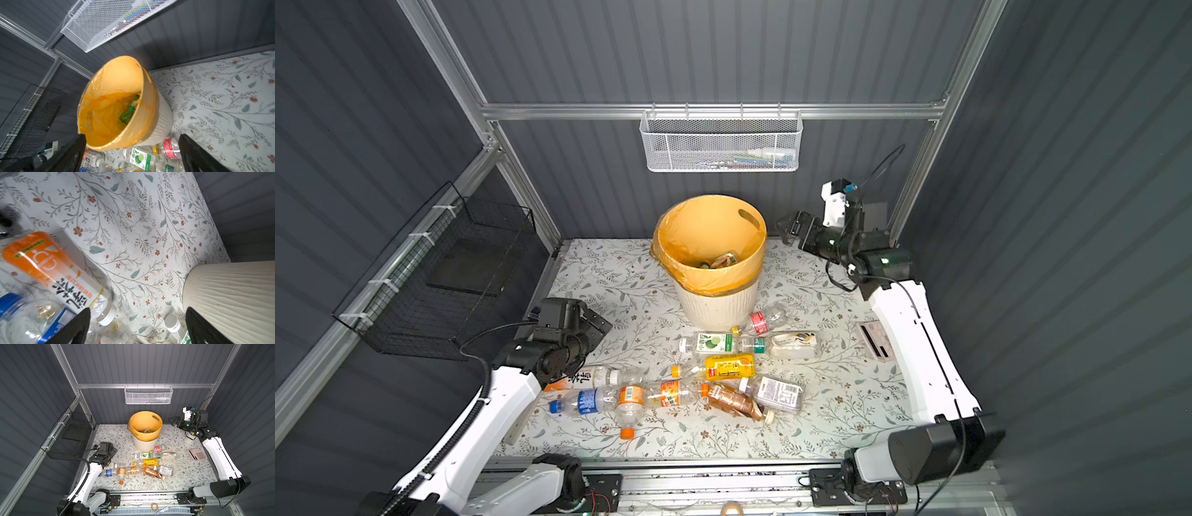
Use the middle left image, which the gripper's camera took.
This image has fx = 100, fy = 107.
<question>For the fingertips, which is closer: the blue-labelled bottle at pixel 29,321 or the orange-and-white labelled bottle at pixel 59,276?</question>
<answer>The orange-and-white labelled bottle.</answer>
